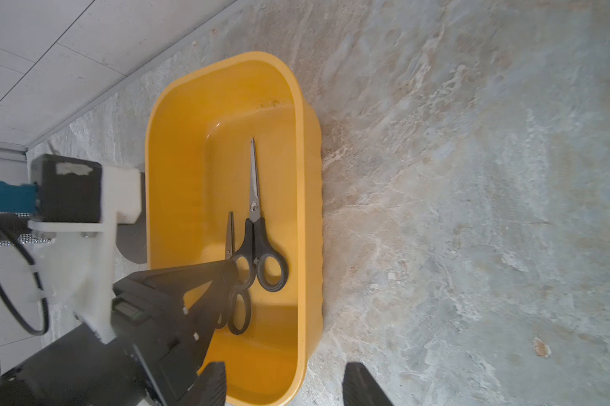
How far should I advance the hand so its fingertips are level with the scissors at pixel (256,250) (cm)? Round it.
16 centimeters
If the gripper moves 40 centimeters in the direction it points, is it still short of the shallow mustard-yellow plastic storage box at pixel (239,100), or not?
nope
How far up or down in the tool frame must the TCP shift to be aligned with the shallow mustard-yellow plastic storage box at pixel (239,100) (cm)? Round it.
up 7 centimeters
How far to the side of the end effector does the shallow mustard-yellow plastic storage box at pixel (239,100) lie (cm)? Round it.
left 4 centimeters
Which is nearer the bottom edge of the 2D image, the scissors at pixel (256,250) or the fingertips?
the fingertips
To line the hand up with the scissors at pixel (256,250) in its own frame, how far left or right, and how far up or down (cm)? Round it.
left 3 centimeters, down 6 centimeters
